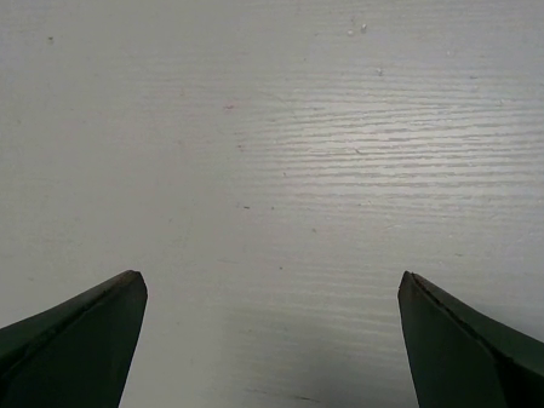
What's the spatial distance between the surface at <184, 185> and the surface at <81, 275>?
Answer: 8.3cm
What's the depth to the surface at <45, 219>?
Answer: 28.4cm
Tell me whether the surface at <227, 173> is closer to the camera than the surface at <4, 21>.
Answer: yes
